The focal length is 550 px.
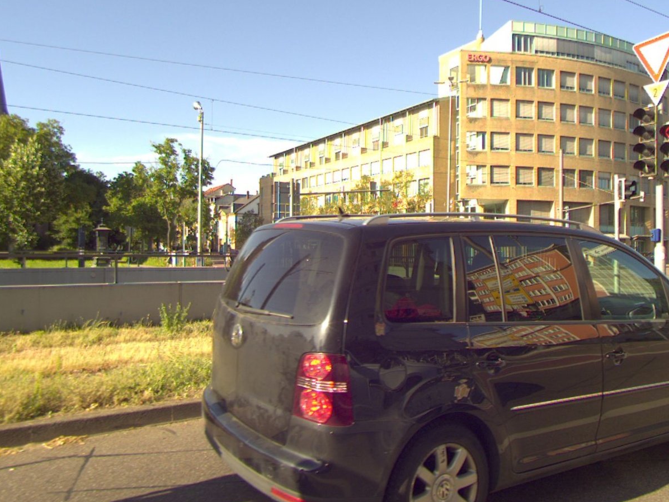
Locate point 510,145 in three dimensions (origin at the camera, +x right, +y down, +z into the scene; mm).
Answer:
(19158, -10990, 60063)

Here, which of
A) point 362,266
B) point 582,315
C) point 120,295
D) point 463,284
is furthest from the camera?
point 120,295

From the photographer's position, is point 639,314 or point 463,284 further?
point 639,314

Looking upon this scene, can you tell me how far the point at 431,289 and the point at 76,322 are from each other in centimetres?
717

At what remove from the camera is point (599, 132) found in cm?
6386

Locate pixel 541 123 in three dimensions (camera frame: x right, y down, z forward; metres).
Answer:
(22.92, -13.58, 60.98)

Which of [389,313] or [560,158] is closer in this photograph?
[389,313]

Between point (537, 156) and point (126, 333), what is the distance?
5987cm

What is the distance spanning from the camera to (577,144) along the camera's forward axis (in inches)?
2470

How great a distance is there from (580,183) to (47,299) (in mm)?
63862

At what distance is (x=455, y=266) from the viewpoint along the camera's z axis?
2.81m

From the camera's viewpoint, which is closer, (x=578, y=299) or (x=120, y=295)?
(x=578, y=299)

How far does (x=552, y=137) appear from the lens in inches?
2416

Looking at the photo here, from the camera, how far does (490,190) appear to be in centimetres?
5975

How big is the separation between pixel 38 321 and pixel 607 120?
68854 mm

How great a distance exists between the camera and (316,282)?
8.13ft

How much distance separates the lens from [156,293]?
29.7 ft

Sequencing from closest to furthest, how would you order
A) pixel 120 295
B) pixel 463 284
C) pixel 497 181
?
1. pixel 463 284
2. pixel 120 295
3. pixel 497 181

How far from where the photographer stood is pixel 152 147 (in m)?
54.3

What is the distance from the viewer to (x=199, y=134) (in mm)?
42236

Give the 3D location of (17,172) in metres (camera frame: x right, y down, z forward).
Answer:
(-16.69, -3.99, 28.65)

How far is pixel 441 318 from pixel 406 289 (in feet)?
1.79

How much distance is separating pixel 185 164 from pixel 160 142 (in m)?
3.23
